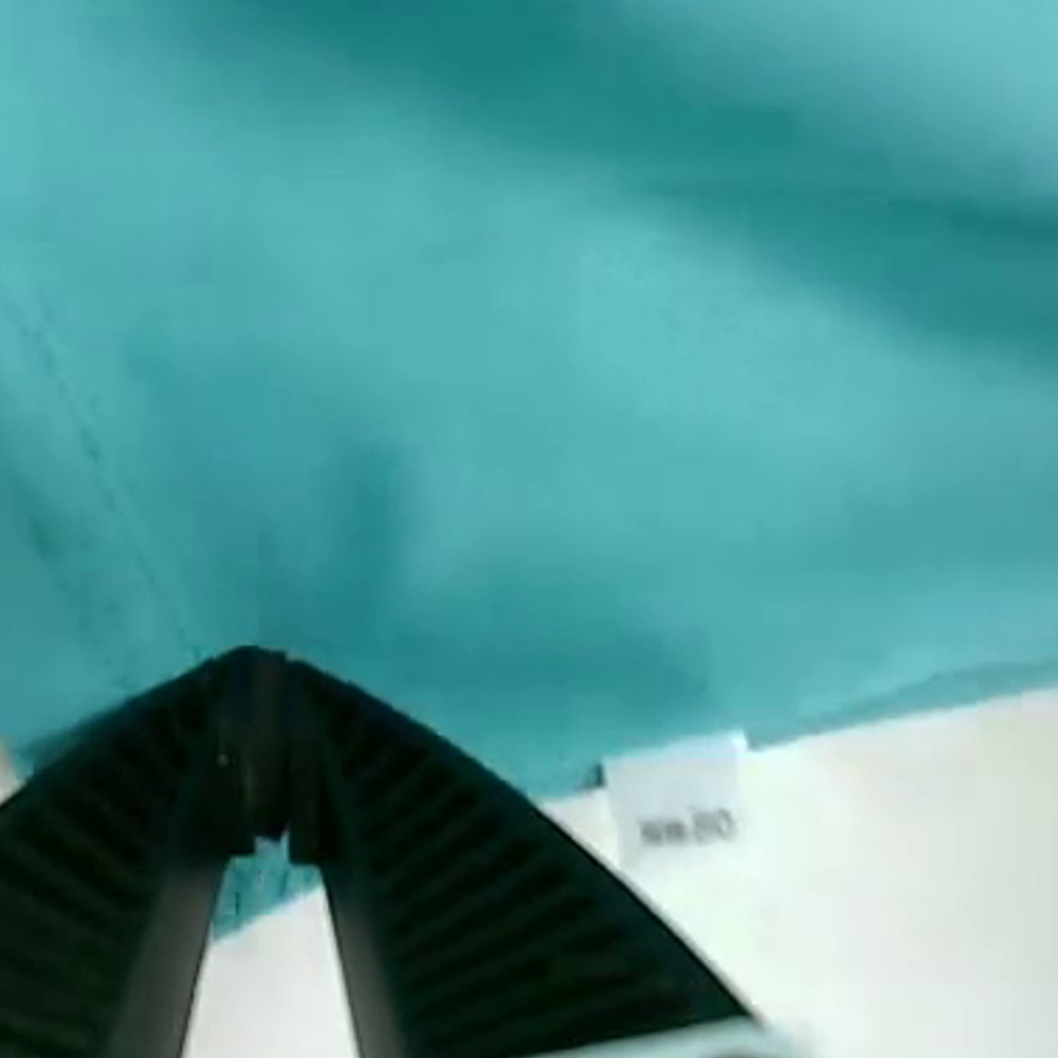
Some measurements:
(1) Across, is the small white sewn-in label bigger than 0.027 m? True or false?
Solution: false
